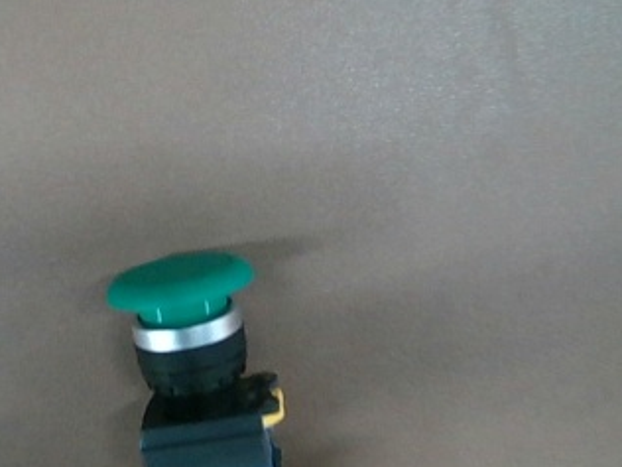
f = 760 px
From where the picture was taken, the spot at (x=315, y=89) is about 21 centimetres away.
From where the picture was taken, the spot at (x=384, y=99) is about 21 centimetres away.
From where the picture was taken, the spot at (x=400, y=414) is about 22 centimetres away.
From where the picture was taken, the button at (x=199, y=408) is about 19 centimetres away.
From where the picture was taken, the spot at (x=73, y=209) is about 21 centimetres away.
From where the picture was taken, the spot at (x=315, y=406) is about 22 centimetres away.
